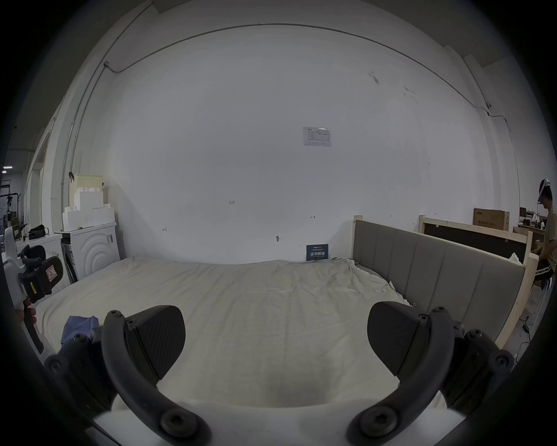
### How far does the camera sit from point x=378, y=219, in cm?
124.9 cm

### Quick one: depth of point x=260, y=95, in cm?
110.4 cm

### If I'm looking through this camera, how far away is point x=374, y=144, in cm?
117.2 cm

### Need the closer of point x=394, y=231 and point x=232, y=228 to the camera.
point x=394, y=231

